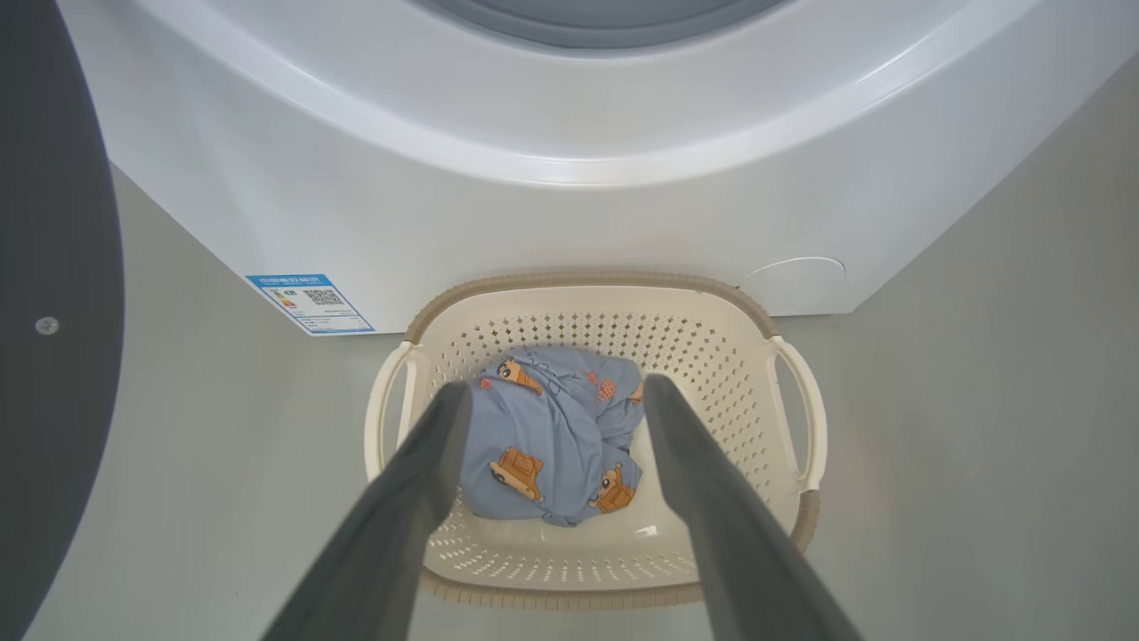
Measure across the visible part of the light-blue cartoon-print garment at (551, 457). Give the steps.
True size ≈ 15.3 cm
Edge pixels: (547, 523), (560, 346)
Apparent size = sqrt((560 - 547)^2 + (523 - 346)^2) = 177 px
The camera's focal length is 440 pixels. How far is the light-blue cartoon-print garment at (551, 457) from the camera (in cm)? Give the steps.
Distance = focal length * true size / apparent size = 440 * 15.3 / 177 = 38.0 cm
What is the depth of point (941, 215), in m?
0.325
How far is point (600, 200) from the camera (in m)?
0.295
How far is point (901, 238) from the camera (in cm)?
35.2
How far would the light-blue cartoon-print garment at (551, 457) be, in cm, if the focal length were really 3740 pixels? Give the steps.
Distance = focal length * true size / apparent size = 3740 * 15.3 / 177 = 323.3 cm
